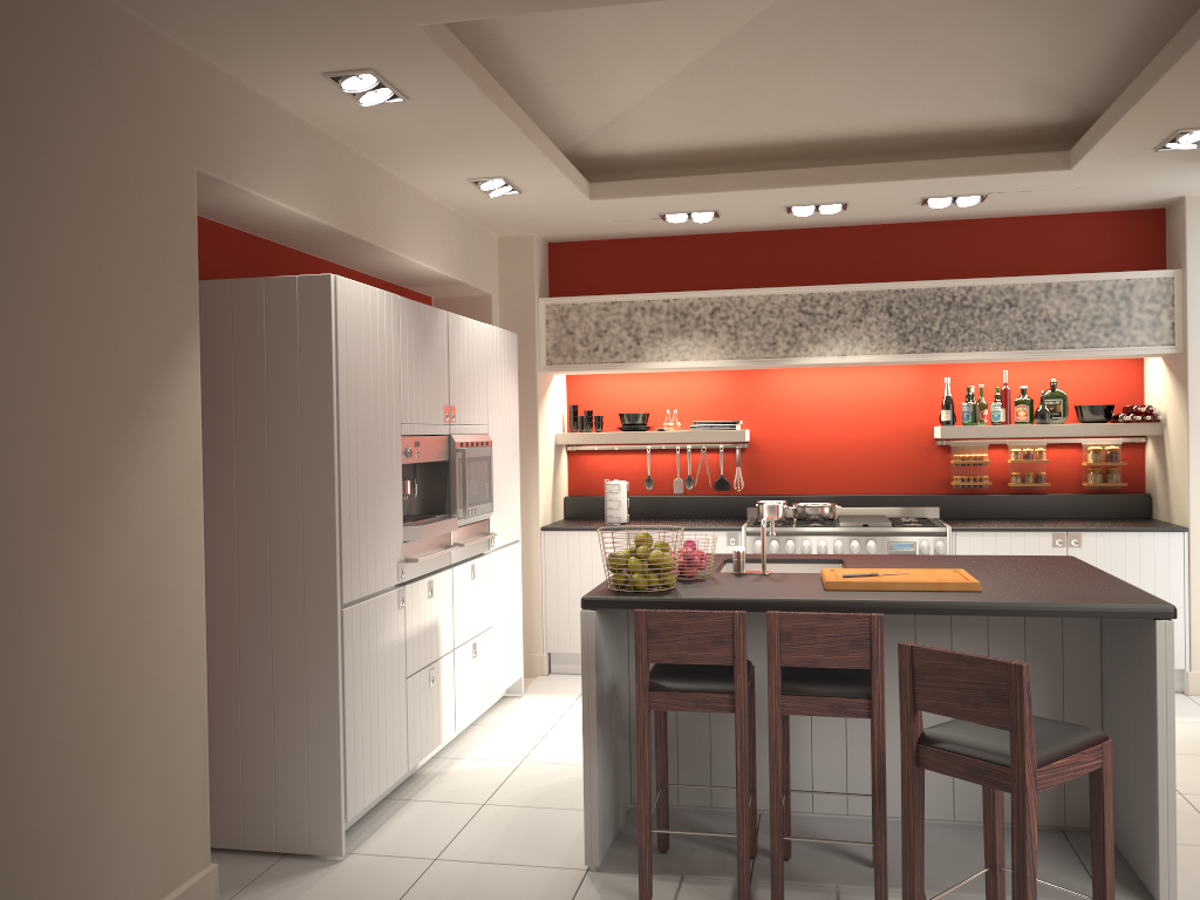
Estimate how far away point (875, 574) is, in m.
4.05
